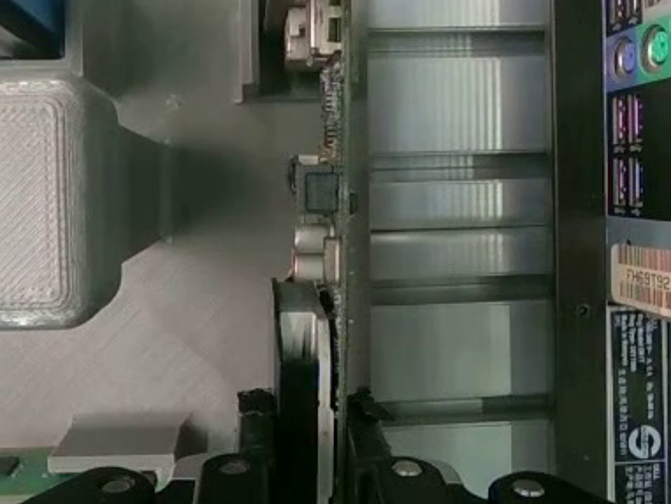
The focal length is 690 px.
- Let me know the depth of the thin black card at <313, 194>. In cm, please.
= 14.6
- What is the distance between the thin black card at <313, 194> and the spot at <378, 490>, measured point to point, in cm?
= 6.4
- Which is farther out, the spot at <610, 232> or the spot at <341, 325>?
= spot at <610, 232>
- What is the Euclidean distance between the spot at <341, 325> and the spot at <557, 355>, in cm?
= 10.4
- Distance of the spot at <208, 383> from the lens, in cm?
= 21.8
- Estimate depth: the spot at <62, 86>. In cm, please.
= 7.2
